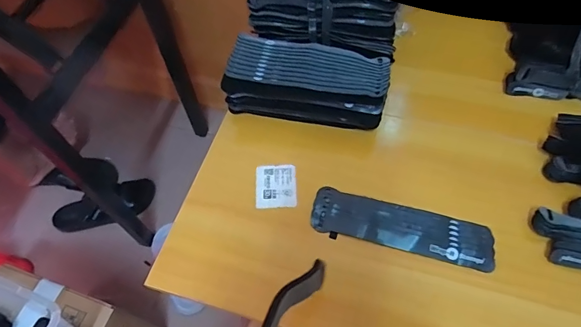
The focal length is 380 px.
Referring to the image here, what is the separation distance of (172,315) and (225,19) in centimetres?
74.8

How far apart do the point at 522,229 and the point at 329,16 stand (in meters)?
0.36

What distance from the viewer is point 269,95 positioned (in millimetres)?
503

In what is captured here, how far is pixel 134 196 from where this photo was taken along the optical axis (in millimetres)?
1082

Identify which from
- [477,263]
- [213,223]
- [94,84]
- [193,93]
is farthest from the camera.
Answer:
[94,84]

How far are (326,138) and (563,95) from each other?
1.062 ft

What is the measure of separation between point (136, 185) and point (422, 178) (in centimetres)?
84.1

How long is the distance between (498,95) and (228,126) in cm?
38.1

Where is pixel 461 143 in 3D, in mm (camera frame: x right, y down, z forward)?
(235, -28, 529)

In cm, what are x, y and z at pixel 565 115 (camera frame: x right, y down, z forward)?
(35.3, -6.2, 49.4)

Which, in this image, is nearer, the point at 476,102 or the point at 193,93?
the point at 476,102

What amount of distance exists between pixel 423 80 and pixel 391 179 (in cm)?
16.1

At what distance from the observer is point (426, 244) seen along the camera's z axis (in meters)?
0.43

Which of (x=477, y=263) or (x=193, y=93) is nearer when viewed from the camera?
(x=477, y=263)

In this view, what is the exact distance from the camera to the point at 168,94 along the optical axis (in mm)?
1311

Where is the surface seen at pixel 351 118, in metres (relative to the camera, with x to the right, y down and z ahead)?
(0.079, -0.058, 0.498)

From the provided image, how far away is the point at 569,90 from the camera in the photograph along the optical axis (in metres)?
0.51

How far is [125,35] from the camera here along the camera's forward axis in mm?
1169

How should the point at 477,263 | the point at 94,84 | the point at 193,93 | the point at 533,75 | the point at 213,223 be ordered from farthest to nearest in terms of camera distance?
1. the point at 94,84
2. the point at 193,93
3. the point at 533,75
4. the point at 213,223
5. the point at 477,263

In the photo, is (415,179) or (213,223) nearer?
(213,223)

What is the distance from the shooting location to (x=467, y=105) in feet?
1.79

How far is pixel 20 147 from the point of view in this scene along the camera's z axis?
3.444 ft

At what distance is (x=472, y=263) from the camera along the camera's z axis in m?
0.41
